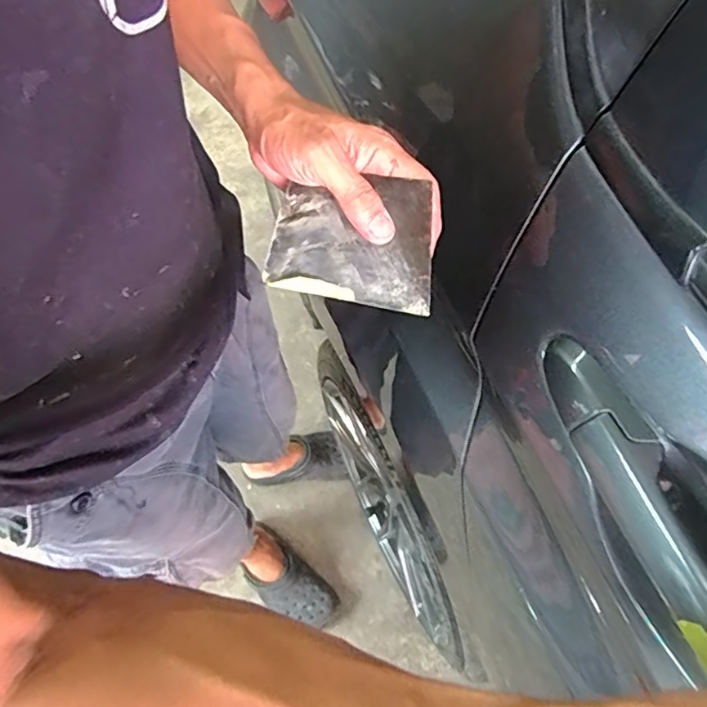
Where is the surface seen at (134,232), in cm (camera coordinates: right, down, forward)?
(-12.8, -7.2, 33.7)

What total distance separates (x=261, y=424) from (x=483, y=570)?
374 millimetres

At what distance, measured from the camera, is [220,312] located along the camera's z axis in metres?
0.503

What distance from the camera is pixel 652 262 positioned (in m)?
0.313

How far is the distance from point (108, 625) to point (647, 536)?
0.276 metres

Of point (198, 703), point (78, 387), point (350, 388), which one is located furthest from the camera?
point (350, 388)

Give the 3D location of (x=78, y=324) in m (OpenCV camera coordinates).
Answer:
(-0.154, -0.017, 0.330)

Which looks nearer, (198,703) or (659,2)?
(198,703)

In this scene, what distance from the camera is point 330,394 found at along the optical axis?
40.87 inches

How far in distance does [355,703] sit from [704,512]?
216 millimetres

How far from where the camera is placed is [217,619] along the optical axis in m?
0.262

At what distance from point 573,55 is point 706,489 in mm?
271

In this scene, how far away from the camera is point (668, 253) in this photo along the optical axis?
1.000 feet

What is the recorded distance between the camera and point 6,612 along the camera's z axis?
0.236 metres

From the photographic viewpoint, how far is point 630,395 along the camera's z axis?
1.073 ft

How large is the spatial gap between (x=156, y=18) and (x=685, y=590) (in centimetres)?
40.7

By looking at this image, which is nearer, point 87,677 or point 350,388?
point 87,677

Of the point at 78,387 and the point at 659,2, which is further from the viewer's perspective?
the point at 78,387

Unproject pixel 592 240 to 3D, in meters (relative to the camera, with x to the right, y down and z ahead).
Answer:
(0.151, -0.072, 0.341)

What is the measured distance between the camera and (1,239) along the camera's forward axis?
242 mm

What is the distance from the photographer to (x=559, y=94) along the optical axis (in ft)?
1.141

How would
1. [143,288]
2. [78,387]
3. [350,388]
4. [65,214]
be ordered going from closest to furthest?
[65,214]
[143,288]
[78,387]
[350,388]

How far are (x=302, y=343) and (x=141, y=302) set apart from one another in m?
1.135
